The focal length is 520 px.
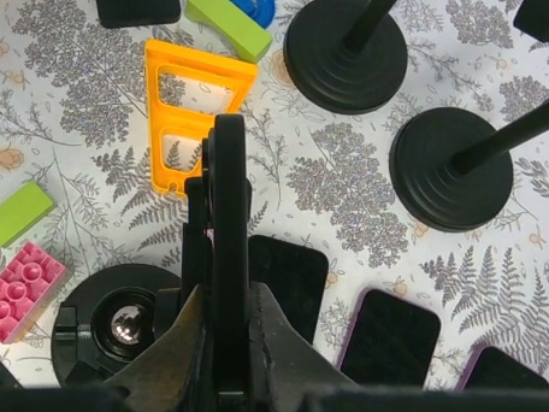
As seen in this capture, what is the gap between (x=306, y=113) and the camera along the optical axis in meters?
0.46

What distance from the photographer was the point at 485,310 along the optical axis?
45.6cm

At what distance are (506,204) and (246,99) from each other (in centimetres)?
25.2

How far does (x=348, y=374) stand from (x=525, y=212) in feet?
0.74

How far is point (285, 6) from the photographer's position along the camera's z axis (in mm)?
483

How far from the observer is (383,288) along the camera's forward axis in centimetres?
43.9

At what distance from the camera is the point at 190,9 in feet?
1.44

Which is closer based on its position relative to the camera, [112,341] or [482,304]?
[112,341]

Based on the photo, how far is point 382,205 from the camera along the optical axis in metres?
0.46

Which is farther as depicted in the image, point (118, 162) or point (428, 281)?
point (428, 281)

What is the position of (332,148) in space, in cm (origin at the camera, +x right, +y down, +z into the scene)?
(4.9, -4.9, 45.9)

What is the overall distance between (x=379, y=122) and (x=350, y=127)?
2.8 centimetres

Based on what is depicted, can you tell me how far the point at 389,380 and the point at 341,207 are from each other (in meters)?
0.14

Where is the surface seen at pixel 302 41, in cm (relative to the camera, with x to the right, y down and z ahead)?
(2.3, -14.2, 46.1)

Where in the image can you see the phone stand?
(93, 299)

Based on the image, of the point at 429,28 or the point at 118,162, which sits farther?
the point at 429,28

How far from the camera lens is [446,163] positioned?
0.46 meters

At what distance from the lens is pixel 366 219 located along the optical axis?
451 mm
